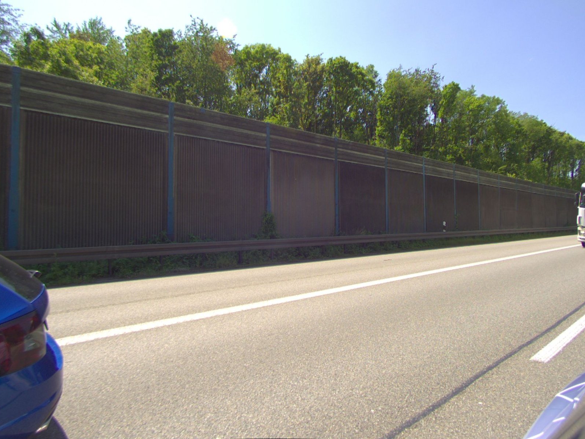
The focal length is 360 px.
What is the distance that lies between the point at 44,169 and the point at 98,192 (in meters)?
1.38

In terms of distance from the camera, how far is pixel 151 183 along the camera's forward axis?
35.8ft

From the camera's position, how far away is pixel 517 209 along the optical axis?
1264 inches

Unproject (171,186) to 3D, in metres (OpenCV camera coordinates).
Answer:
(-3.85, -1.03, 11.38)

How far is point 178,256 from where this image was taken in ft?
34.7

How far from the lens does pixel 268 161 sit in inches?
555

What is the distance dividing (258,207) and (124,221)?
16.1 feet

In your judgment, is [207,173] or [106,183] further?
[207,173]

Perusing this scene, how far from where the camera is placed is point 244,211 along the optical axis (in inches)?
518

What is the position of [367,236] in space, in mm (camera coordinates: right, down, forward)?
(3185, 678, 15707)

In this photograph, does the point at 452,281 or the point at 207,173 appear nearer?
the point at 452,281

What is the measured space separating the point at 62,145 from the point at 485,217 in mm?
27463

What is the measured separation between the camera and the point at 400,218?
2005 cm

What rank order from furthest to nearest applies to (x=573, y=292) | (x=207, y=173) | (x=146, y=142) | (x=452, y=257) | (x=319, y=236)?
(x=319, y=236), (x=452, y=257), (x=207, y=173), (x=146, y=142), (x=573, y=292)

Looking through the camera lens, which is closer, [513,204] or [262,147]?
[262,147]

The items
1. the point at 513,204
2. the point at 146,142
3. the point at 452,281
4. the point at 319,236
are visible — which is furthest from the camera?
the point at 513,204

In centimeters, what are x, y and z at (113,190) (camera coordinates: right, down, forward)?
(-512, -80, 1019)

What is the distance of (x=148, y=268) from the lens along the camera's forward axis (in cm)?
947

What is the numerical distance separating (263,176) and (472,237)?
1590 centimetres

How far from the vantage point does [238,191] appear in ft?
42.7

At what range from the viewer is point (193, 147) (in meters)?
11.8

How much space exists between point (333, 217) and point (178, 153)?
7649 millimetres

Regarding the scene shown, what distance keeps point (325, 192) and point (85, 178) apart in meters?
9.65
